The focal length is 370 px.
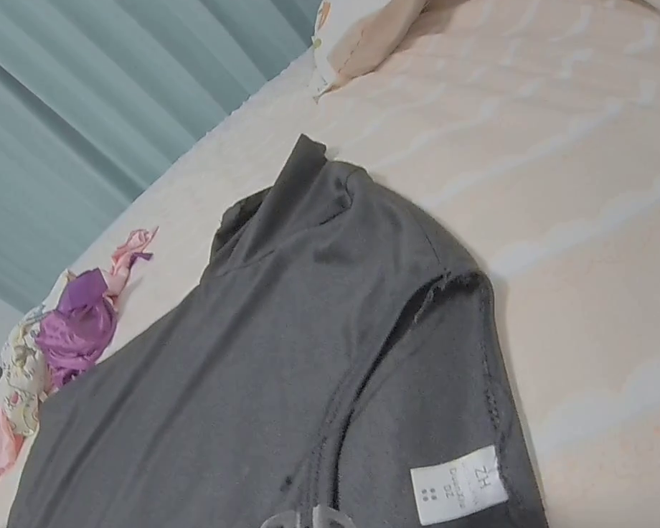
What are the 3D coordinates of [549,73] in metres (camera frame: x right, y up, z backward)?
(0.166, 0.147, -0.249)

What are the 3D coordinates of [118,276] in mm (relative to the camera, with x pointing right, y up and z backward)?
(-365, -14, -585)

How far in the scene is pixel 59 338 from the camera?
0.43 metres

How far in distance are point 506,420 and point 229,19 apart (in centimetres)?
156.7

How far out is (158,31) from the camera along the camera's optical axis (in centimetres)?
126.0

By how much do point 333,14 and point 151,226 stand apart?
1.817 feet

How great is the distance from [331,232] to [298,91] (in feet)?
1.70

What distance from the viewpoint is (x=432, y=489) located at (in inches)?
4.42

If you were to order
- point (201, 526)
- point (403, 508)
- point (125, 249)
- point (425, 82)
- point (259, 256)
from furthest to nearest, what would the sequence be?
point (125, 249), point (425, 82), point (259, 256), point (201, 526), point (403, 508)

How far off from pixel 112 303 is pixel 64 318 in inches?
3.09

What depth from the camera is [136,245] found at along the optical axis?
645 mm

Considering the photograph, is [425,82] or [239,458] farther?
[425,82]

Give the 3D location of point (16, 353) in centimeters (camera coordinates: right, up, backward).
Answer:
(-52.1, -13.2, -47.9)

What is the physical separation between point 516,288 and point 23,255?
256.0 centimetres

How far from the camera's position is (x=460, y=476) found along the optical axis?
0.365 feet

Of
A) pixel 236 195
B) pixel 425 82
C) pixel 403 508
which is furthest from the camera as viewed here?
pixel 236 195

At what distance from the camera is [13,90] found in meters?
1.28

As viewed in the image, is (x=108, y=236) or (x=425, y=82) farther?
(x=108, y=236)

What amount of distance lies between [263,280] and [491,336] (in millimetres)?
168

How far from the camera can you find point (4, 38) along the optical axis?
113.6 cm

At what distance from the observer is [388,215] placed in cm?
21.8

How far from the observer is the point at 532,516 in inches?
3.56
